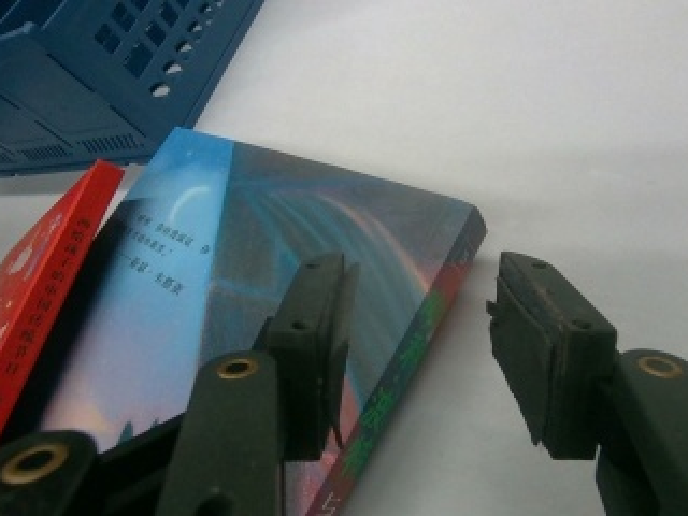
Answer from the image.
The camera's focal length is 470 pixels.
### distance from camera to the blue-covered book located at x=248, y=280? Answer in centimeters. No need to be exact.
About 17 cm from the camera.

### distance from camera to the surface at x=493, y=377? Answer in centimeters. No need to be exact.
About 14 cm from the camera.

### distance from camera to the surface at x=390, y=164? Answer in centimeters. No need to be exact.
About 21 cm from the camera.

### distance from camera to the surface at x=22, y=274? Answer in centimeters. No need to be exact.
About 22 cm from the camera.

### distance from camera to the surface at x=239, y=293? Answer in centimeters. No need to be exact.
About 16 cm from the camera.

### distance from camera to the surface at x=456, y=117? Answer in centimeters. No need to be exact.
About 20 cm from the camera.

